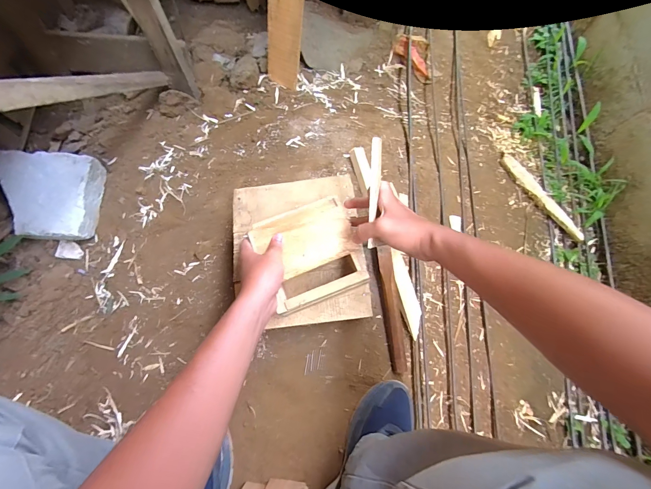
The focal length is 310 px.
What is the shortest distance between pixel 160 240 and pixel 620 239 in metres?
1.084

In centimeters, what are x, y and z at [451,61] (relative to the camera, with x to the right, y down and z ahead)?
(40.8, -58.9, 100.4)

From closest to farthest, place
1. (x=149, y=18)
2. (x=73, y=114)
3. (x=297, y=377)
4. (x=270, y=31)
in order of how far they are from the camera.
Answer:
(x=297, y=377)
(x=149, y=18)
(x=270, y=31)
(x=73, y=114)

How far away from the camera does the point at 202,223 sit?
2.380ft

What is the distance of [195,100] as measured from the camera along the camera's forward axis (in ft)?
2.837

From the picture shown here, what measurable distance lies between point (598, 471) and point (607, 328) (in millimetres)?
88

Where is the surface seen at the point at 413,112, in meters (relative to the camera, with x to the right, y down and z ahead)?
(0.264, -0.395, 0.930)

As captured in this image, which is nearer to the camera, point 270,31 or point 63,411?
point 63,411

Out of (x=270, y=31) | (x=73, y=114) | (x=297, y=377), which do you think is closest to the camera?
(x=297, y=377)

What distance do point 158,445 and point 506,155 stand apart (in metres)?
1.023

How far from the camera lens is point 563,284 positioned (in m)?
0.248

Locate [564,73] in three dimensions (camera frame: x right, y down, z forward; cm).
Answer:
(77.1, -54.9, 100.2)

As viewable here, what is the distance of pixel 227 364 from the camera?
33.3 centimetres

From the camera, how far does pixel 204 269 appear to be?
68.5 cm

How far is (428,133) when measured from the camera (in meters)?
0.884

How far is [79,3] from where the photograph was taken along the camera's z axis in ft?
3.027

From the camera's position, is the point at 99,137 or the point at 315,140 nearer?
the point at 315,140

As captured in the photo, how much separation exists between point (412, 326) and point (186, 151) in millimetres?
706

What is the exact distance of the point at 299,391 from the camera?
58.1 centimetres

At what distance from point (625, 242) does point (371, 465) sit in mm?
772

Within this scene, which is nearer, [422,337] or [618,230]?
[422,337]

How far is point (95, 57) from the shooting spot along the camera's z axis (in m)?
0.809

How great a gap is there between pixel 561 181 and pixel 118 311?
1.157 m
